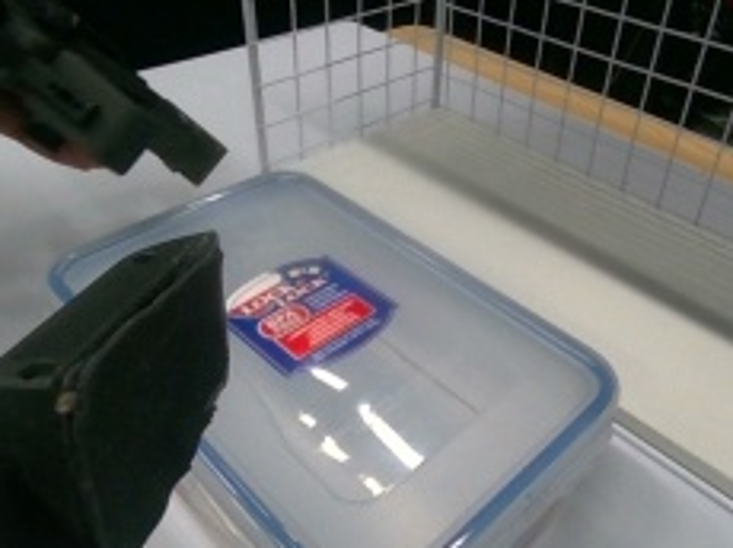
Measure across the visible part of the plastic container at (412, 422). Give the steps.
Actual size ~ 11.8 cm
Edge pixels: (198, 477), (467, 278)
Size in the image = sqrt((467 - 198)**2 + (477 - 278)**2) = 335 px
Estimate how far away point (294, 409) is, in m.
0.211
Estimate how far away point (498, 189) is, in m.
0.433
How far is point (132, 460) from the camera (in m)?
0.069
